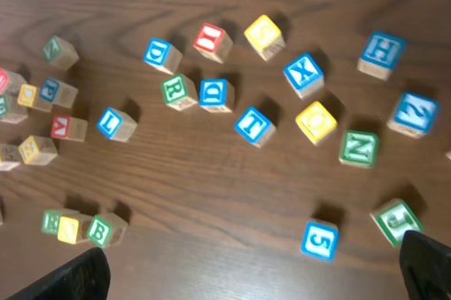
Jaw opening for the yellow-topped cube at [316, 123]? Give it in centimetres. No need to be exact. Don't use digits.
three centimetres
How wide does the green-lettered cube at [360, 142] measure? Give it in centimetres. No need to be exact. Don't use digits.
three centimetres
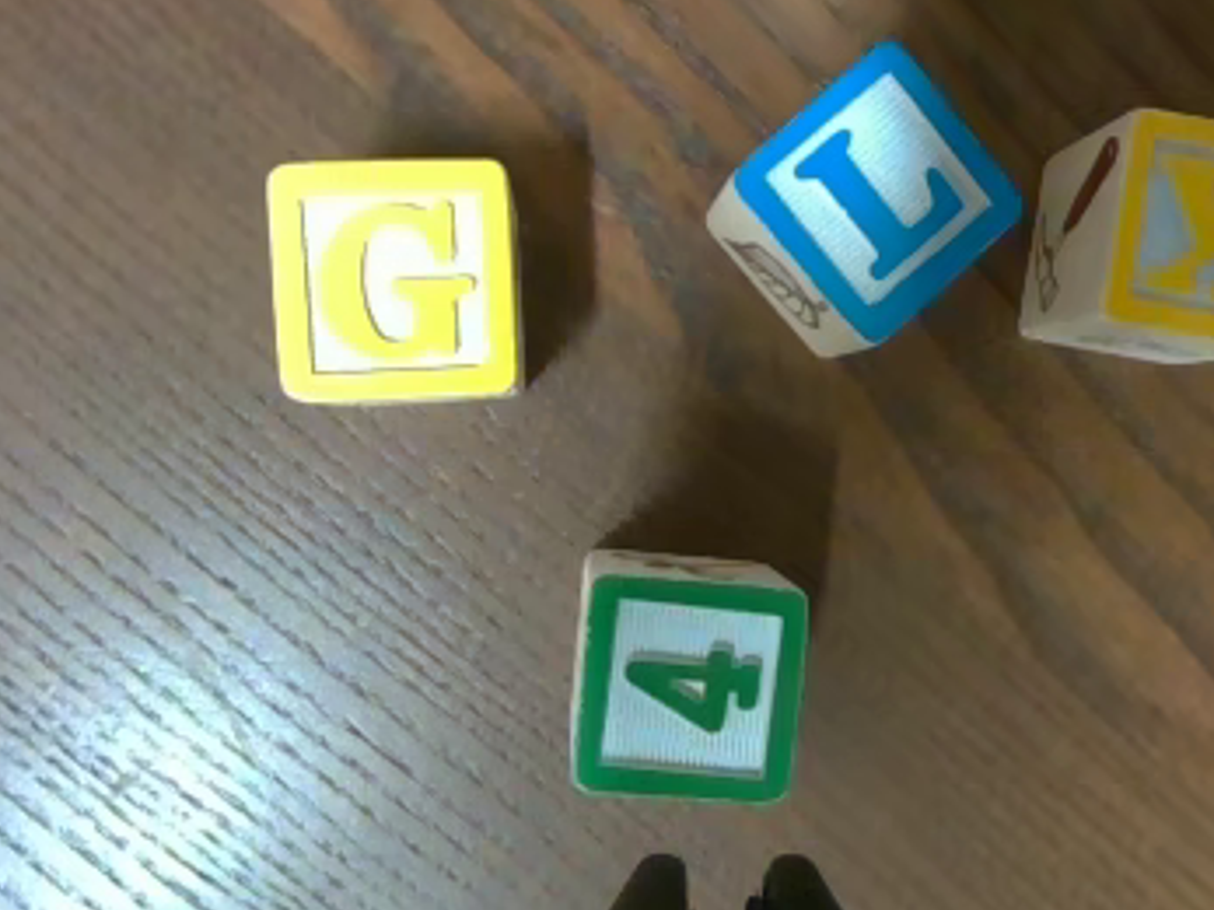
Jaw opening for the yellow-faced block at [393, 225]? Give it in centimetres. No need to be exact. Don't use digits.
three centimetres
